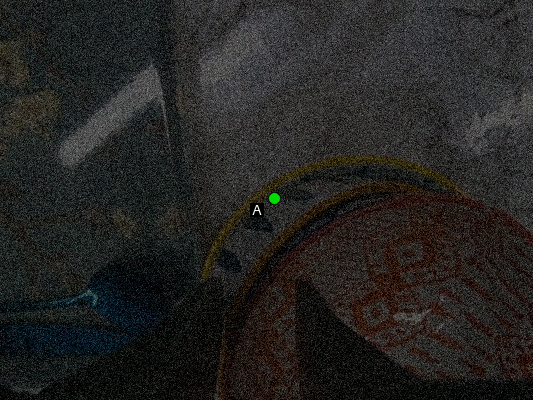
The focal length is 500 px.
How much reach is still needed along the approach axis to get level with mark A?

1.4 inches

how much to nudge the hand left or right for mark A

right: 0.2 inches

